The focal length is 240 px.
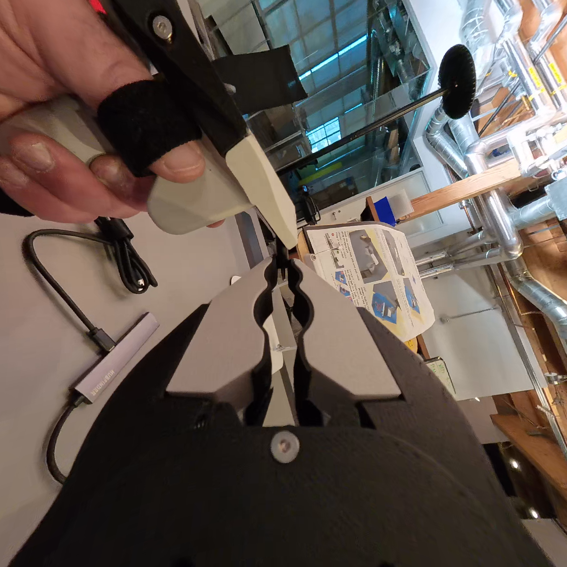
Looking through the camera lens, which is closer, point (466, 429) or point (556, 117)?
point (466, 429)

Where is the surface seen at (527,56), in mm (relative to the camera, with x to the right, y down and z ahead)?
(2182, -2027, 2124)

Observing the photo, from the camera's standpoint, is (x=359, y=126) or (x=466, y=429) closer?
(x=466, y=429)

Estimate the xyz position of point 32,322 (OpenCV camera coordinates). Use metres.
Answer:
(-0.199, 0.031, 0.188)

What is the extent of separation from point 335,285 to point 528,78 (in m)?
3.208

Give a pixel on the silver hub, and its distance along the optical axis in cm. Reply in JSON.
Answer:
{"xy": [118, 359], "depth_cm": 23.4}

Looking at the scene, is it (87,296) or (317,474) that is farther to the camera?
(87,296)

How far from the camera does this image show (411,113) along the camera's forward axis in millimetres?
3714

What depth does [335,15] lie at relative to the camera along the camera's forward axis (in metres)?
4.406

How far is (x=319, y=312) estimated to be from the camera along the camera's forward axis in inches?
3.61

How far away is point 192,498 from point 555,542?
27.665 feet

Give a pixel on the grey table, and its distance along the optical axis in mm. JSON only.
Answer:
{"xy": [184, 260], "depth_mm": 383}

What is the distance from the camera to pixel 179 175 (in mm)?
99

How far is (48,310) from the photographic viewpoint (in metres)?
0.201

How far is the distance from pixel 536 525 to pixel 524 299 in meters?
5.423

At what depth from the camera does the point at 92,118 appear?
4.08 inches

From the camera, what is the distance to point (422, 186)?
3805 mm

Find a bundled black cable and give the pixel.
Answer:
[128, 260]

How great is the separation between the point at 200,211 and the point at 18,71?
0.240 ft

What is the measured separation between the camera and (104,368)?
0.219 m
